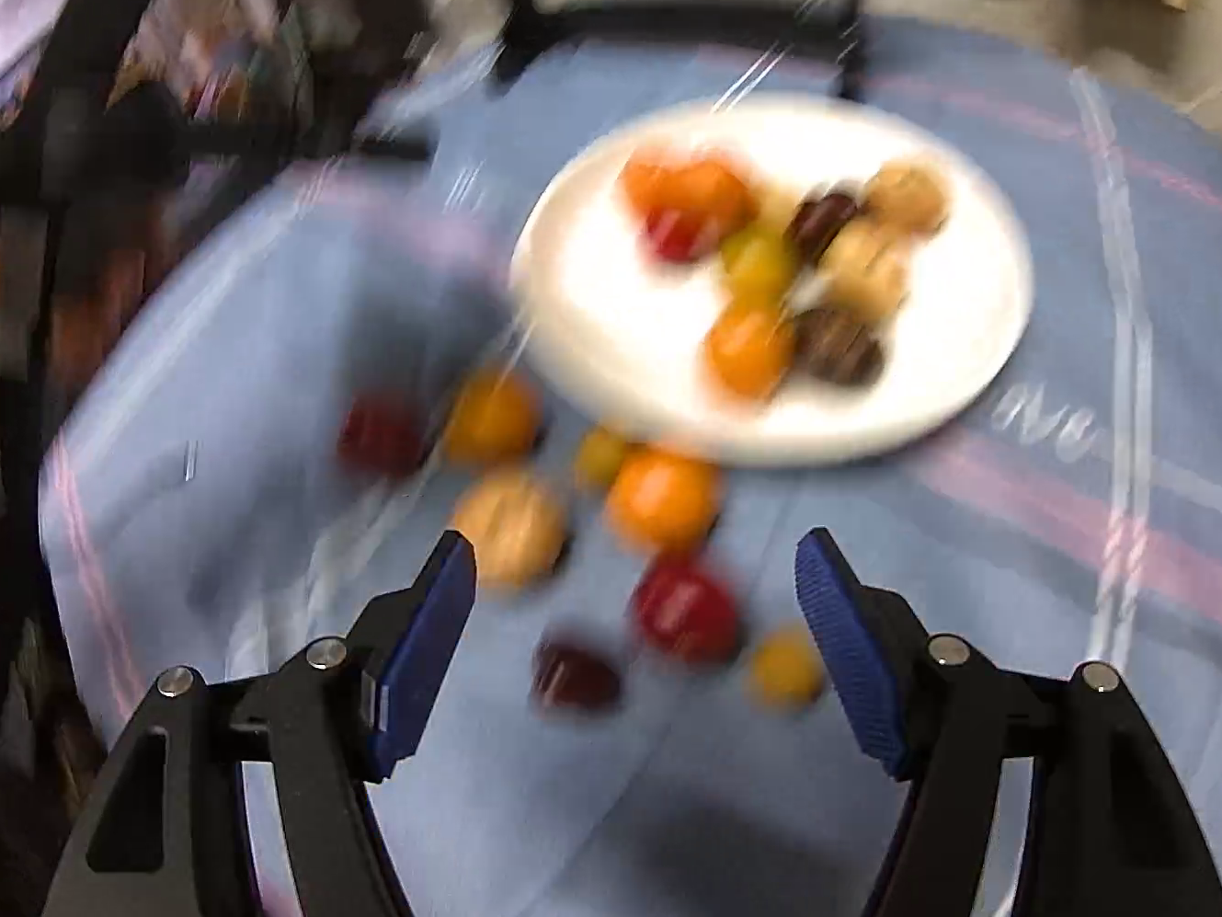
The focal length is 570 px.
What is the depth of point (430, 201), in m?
0.383
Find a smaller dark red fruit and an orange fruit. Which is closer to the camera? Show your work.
Smaller dark red fruit: pixel (684, 613), depth: about 16.8 cm
Orange fruit: pixel (664, 497), depth: about 19.6 cm
Compare the depths: 16.8 < 19.6
Closer to the camera: smaller dark red fruit
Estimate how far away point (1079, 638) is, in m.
0.153
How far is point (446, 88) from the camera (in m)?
0.516
